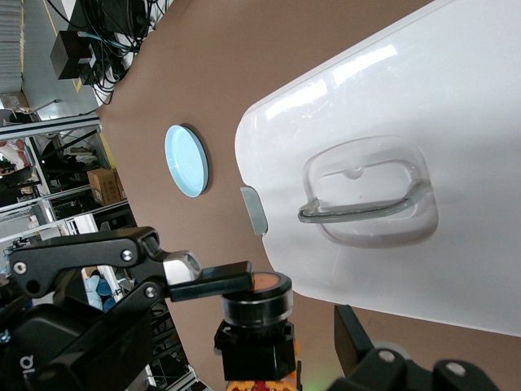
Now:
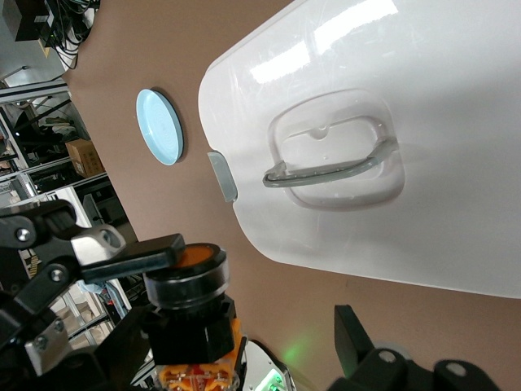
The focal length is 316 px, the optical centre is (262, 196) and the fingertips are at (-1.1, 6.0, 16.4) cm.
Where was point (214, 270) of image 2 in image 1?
[281, 296]
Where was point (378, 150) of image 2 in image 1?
[413, 191]
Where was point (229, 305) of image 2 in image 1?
[290, 329]
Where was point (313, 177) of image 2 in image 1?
[349, 215]
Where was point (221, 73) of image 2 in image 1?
[260, 116]
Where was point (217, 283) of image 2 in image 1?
[283, 309]
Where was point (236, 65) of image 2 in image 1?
[275, 109]
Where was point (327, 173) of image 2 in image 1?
[363, 212]
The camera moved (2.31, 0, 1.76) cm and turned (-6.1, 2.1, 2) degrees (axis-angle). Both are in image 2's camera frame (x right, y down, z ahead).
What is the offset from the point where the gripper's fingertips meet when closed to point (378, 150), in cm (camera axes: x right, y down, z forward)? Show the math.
In image 1: (413, 191)
Lens distortion: small, but the point shifts too little to triangulate reliably
Depth by eye: about 22.6 cm
Right of the camera = (x - centre x) * depth / focal length = (378 - 262) * 22.6 / 316 = 8.3 cm
Down from the camera = (y - centre y) * depth / focal length = (150 - 196) * 22.6 / 316 = -3.3 cm
Offset = (right, down, depth) - fingertips = (8.3, -3.3, 22.6) - (-1.1, 6.0, 16.4) = (9.4, -9.3, 6.2) cm
Between the fingers? no
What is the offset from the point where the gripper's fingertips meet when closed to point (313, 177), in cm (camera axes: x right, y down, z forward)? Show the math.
In image 1: (349, 215)
Lens distortion: small
With the camera's turn undone = (349, 215) rotated by (6.1, -2.1, -2) degrees = (337, 178)
Shift in x = 337 - 313 = 24 px
Pixels from centre = 337 - 262 = 75 px
Depth = (focal length * move right - pixels from centre * move ahead) / shift = (316 * 2.31 - 75 * 1.76) / 24 = (729.96 - 132) / 24 = 597.96 / 24 = 24.9 cm
Right of the camera = (x - centre x) * depth / focal length = (313 - 262) * 24.9 / 316 = 4.0 cm
Down from the camera = (y - centre y) * depth / focal length = (177 - 196) * 24.9 / 316 = -1.5 cm
Offset = (right, down, depth) - fingertips = (4.0, -1.5, 24.9) - (-1.1, 6.0, 16.4) = (5.1, -7.5, 8.5) cm
Between the fingers? no
